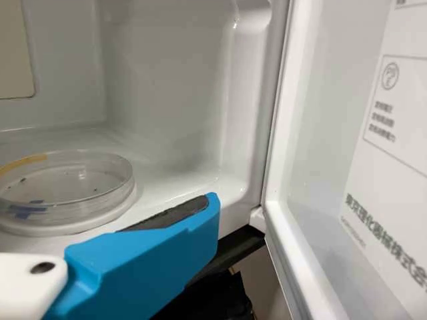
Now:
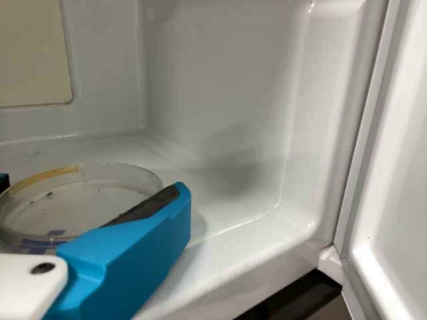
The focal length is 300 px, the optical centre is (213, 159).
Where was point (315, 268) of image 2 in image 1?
[247, 224]
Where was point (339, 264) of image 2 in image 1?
[263, 218]
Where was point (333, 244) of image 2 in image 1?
[260, 205]
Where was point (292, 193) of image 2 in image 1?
[229, 168]
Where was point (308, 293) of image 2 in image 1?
[242, 243]
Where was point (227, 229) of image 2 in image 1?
[180, 194]
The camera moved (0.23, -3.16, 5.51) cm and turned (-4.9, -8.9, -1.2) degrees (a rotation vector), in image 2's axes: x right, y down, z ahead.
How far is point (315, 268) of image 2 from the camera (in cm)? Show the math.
In image 1: (247, 224)
Lens distortion: small
With the camera's turn undone = (247, 224) rotated by (4.9, 8.9, 1.2) degrees = (293, 200)
Shift in y = 200 - 268 = -68 px
Pixels from centre = 200 - 159 = 41 px
Depth = (focal length * move down - pixels from centre * move ahead) / shift = (300 * (-3.16) - 41 * 5.51) / (-68) = (-948 - 225.91) / (-68) = -1173.91 / (-68) = 17.3 cm
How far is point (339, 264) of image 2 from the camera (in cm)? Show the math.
In image 1: (263, 218)
Lens distortion: small
With the camera's turn undone = (263, 218) rotated by (4.9, 8.9, 1.2) degrees = (311, 195)
Shift in y = 195 - 264 = -69 px
Pixels from centre = 195 - 159 = 36 px
Depth = (focal length * move down - pixels from centre * move ahead) / shift = (300 * (-3.16) - 36 * 5.51) / (-69) = (-948 - 198.36) / (-69) = -1146.36 / (-69) = 16.6 cm
